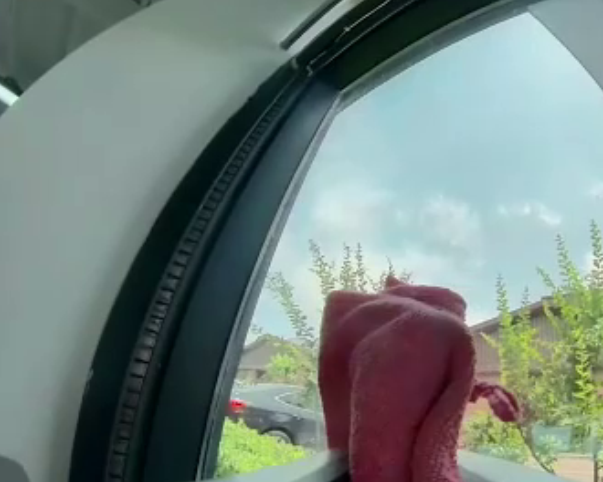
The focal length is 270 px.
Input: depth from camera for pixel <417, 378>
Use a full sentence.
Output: The distance from the camera to pixel <417, 378> comes out to 7 centimeters.
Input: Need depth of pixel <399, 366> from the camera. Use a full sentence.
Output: Pixel <399, 366> is at a depth of 8 centimeters.
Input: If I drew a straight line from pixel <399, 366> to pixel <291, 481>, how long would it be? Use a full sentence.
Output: The direct distance between pixel <399, 366> and pixel <291, 481> works out to 5 centimeters.
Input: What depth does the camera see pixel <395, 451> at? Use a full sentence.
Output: From the viewpoint of this photo, pixel <395, 451> is 6 centimeters away.
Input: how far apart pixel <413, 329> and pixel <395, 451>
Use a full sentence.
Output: As the crow flies, pixel <413, 329> to pixel <395, 451> is 4 centimeters.
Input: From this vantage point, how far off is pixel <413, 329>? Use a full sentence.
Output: Relative to the camera, pixel <413, 329> sits at a depth of 8 centimeters.
